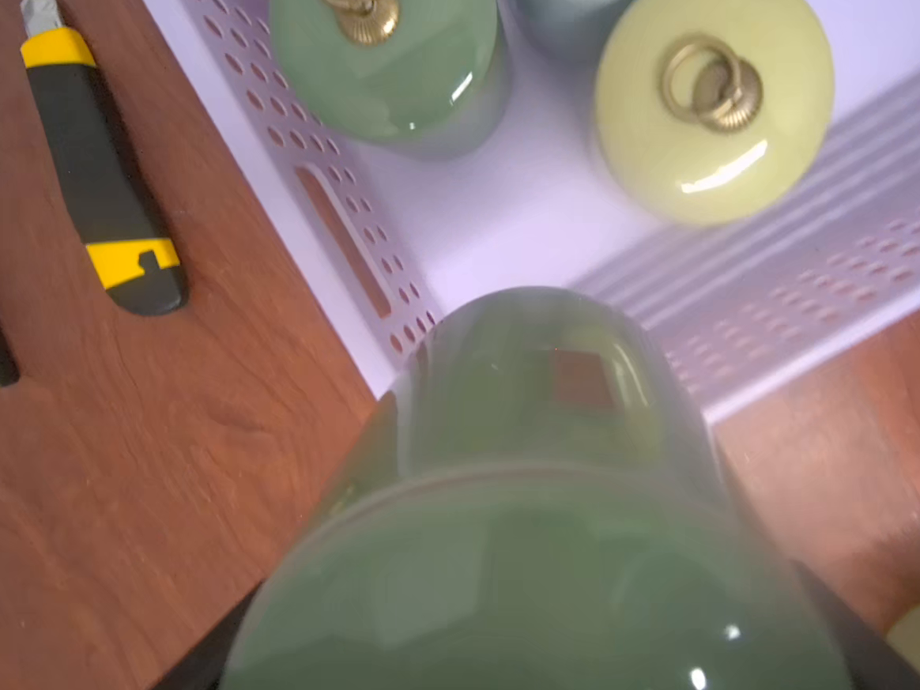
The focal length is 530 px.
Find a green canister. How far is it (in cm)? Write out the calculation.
Location: (387, 39)
Opposite edges: (275, 50), (496, 5)
Size in pixels = √((496 − 275)² + (50 − 5)²) = 226 px
Actual size ≈ 7.9 cm
Depth = focal length × actual size / size in pixels = 530 × 7.9 / 226 = 18.5 cm
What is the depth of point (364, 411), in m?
0.294
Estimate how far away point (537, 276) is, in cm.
27.7
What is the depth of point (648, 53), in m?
0.177
